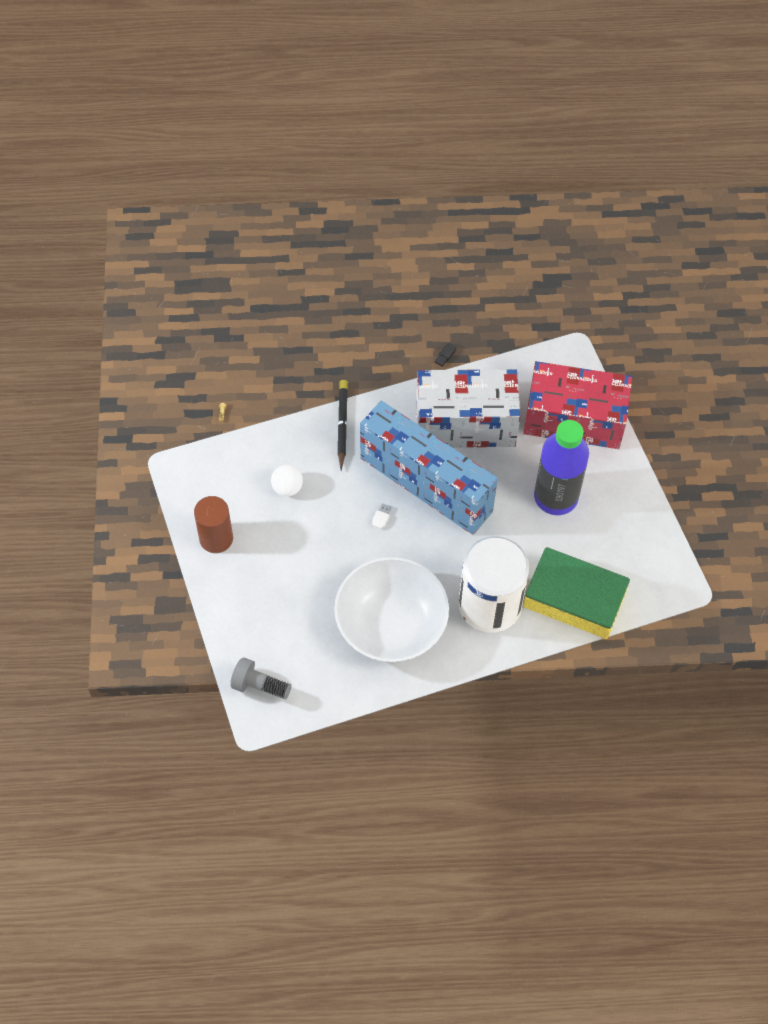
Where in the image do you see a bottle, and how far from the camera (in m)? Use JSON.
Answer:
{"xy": [561, 469], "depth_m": 1.872}

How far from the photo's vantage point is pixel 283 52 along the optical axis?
3.167 meters

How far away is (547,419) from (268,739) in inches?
20.36

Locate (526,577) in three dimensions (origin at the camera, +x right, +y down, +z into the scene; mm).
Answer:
(159, 73, 1809)

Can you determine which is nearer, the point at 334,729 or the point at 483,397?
the point at 483,397

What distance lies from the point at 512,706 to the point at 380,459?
0.705 m

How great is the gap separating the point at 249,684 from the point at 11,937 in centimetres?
77.4

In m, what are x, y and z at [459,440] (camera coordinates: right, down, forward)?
(0.093, -0.088, 1.994)

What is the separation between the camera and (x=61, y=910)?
2.375 m

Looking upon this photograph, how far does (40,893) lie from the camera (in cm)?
238.7

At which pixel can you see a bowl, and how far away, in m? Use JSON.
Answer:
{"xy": [391, 609], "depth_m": 1.901}

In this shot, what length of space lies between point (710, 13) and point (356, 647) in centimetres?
192.1

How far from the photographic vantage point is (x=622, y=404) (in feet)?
6.460

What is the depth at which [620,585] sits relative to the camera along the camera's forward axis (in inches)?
74.16

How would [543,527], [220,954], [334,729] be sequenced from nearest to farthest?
1. [543,527]
2. [220,954]
3. [334,729]

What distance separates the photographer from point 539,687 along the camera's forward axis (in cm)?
254.6

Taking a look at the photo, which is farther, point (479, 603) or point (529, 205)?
point (529, 205)

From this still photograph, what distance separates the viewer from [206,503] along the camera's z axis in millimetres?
1891

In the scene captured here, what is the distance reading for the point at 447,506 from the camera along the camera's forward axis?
1939 millimetres
